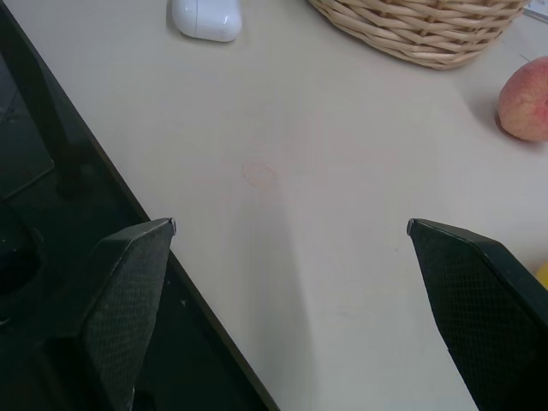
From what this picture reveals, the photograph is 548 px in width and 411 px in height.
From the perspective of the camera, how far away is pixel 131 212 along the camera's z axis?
0.171m

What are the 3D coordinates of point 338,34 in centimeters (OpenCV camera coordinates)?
(5.9, -14.7, 29.1)

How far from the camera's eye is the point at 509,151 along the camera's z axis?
10.06 inches

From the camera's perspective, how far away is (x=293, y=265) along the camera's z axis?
164 millimetres

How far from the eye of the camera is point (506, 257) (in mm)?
69

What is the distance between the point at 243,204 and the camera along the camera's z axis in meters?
0.177

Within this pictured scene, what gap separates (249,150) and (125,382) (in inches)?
5.87

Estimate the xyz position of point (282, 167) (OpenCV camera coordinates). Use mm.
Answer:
(7, -22, 197)

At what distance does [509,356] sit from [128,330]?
0.073 m

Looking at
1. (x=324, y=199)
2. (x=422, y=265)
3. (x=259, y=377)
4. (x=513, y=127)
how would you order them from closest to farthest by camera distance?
(x=422, y=265) < (x=259, y=377) < (x=324, y=199) < (x=513, y=127)

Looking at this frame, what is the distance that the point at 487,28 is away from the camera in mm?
271

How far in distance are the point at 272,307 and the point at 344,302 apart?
3.4cm

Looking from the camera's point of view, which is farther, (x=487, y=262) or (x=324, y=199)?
(x=324, y=199)

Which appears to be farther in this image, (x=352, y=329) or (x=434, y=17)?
(x=434, y=17)

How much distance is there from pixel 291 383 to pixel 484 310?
0.305 ft

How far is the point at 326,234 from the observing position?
7.01 inches

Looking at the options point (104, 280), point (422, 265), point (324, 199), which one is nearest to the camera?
point (104, 280)

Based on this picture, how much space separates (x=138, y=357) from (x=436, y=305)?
0.238 ft

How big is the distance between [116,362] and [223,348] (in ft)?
0.283

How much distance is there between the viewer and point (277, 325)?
148 millimetres

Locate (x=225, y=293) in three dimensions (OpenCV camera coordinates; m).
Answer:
(-0.020, 0.039, 0.151)

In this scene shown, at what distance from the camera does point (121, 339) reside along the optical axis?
0.065 m

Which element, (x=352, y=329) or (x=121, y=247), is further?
(x=352, y=329)
